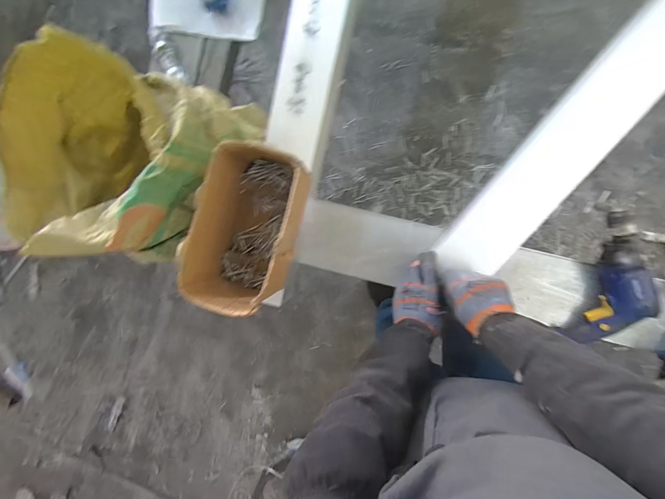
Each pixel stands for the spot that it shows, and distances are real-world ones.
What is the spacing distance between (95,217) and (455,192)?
1.178 m

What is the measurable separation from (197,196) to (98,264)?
4.594 ft

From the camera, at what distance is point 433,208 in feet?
4.170

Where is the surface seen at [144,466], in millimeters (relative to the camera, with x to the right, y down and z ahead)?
(-902, 1041, 1478)

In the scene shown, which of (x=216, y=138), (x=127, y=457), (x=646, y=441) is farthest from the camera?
(x=127, y=457)

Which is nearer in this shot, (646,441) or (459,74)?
(646,441)

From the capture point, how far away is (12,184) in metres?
0.552

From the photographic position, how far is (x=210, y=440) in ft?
4.823

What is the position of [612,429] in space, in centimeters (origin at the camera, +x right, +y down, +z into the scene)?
(27.8, 17.9, 30.9)

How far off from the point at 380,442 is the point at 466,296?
0.811ft

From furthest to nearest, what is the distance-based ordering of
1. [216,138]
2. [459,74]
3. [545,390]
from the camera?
[459,74] > [216,138] > [545,390]

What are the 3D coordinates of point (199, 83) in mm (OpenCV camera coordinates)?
(-332, -414, 780)

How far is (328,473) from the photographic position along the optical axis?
0.333m

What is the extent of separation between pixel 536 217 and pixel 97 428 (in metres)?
2.030

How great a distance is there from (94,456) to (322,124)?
6.412ft

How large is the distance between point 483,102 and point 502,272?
33.77 inches

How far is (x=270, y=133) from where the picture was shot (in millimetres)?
592

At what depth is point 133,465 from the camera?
1.492 m

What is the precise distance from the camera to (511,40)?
1.189 metres

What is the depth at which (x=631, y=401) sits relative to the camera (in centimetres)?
30.9

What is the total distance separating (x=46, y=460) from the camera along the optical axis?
5.111ft

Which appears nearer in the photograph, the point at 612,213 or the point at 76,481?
the point at 612,213
